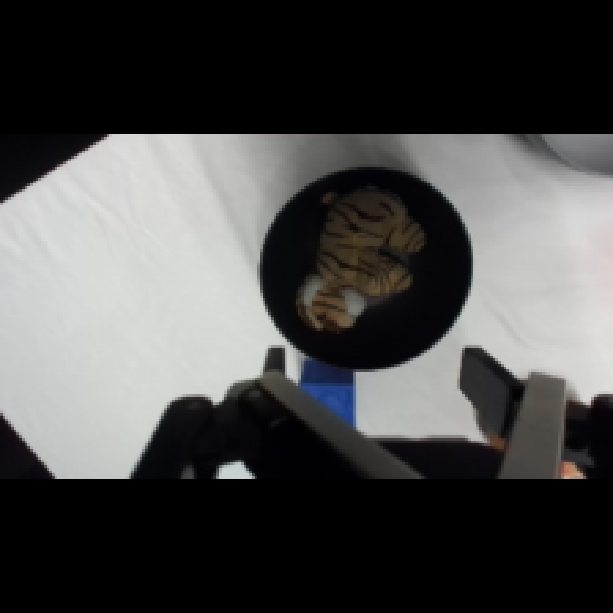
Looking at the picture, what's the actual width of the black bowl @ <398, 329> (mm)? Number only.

172

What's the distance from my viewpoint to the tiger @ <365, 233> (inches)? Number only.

10.9

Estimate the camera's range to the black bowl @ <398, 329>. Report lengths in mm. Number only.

325

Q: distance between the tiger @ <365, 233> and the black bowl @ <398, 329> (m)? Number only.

0.104

